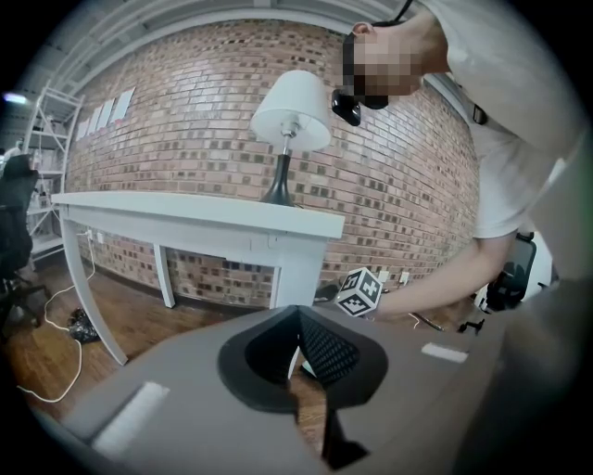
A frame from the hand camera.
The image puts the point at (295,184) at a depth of seven hundred fourteen millimetres.
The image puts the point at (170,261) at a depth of seven hundred six millimetres.
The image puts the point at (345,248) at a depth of eight hundred thirty-three millimetres.
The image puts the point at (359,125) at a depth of six hundred seventy-six millimetres.
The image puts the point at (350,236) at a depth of eight hundred twenty millimetres.
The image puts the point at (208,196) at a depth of six hundred sixty-six millimetres.
